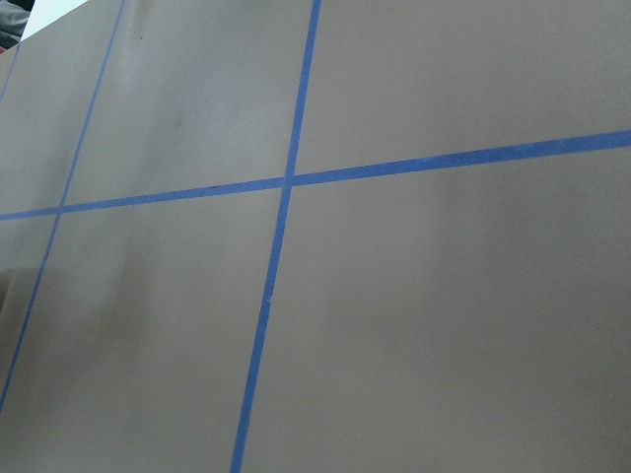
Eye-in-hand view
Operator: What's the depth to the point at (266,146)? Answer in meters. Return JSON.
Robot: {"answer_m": 0.425}
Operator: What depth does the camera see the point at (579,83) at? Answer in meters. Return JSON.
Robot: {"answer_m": 0.281}
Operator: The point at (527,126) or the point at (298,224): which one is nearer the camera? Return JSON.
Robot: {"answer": "point at (527,126)"}
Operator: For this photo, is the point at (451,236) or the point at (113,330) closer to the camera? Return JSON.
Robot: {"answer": "point at (451,236)"}
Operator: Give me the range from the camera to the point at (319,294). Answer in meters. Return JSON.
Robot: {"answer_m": 0.344}
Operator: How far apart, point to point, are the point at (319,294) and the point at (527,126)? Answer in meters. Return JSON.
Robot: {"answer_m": 0.183}
